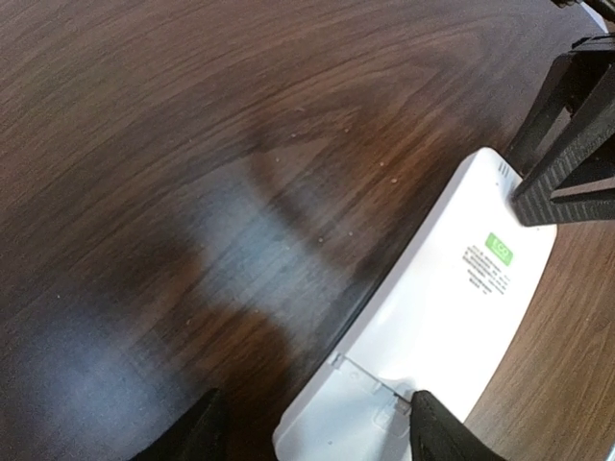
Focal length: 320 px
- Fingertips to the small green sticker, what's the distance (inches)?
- about 3.3 inches
